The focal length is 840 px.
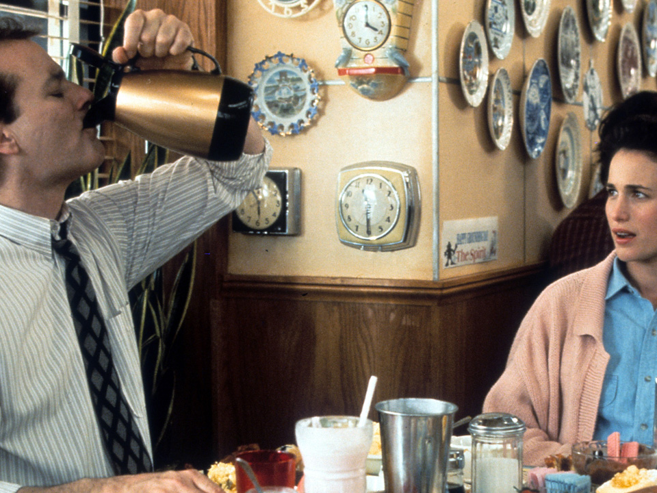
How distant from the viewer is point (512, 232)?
364cm

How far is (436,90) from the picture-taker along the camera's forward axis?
2.87 meters

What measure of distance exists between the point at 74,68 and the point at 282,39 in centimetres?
74

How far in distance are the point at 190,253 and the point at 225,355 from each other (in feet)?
1.56

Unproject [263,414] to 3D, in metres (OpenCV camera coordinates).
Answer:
(-0.24, 0.64, 3.17)

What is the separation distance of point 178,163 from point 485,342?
1665 millimetres

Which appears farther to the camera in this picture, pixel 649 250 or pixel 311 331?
pixel 311 331

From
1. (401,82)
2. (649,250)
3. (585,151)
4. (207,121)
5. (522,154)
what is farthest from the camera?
(585,151)

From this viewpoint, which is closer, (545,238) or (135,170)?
(135,170)

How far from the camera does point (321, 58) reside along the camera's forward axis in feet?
9.89

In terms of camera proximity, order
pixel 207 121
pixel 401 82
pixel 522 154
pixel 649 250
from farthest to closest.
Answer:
1. pixel 522 154
2. pixel 401 82
3. pixel 649 250
4. pixel 207 121

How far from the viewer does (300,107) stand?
303 cm

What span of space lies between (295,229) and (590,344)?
1.28 m

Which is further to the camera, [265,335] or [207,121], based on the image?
[265,335]

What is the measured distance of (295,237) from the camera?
3085mm

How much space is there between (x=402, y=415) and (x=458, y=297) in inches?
72.0

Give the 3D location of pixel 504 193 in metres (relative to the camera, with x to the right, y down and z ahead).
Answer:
(0.75, -0.23, 3.54)

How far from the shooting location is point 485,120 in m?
3.32

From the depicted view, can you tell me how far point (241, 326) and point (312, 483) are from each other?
1998 millimetres

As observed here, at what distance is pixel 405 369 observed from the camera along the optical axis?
2.95 meters

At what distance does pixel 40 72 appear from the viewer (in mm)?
1745

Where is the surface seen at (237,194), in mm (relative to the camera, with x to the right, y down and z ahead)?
(-233, -135, 2159)

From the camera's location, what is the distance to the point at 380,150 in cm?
294
